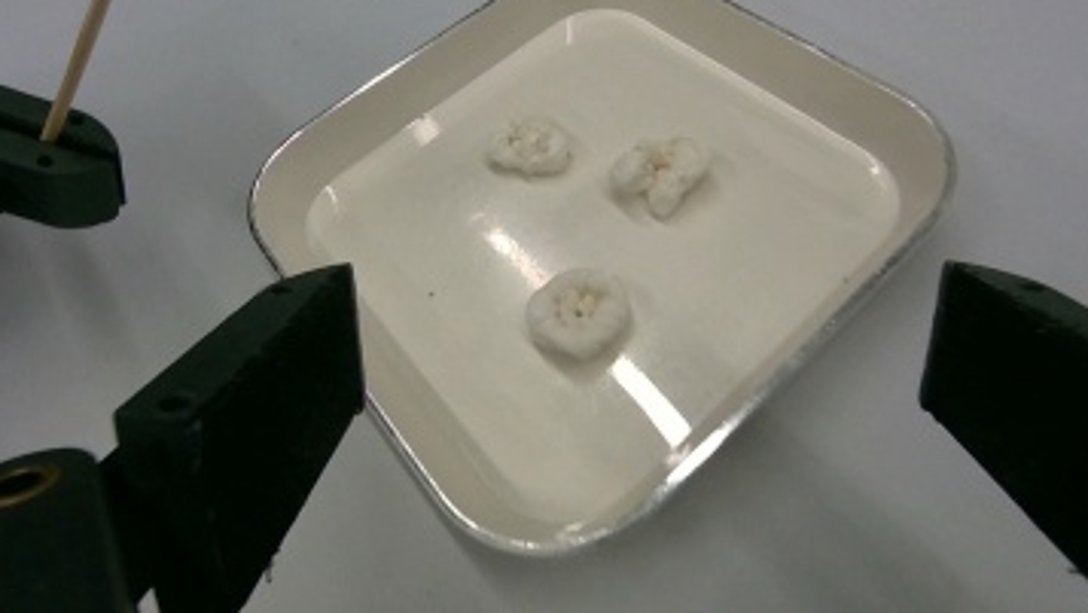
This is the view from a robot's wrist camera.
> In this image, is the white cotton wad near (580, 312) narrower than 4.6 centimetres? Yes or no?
Yes
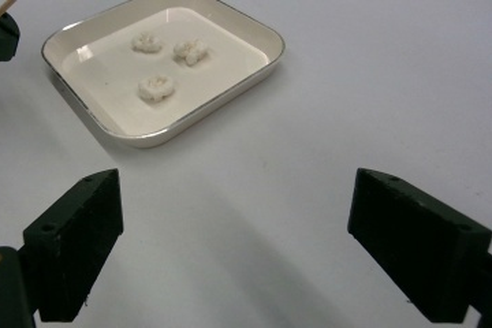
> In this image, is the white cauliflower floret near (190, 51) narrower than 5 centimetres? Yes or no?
Yes
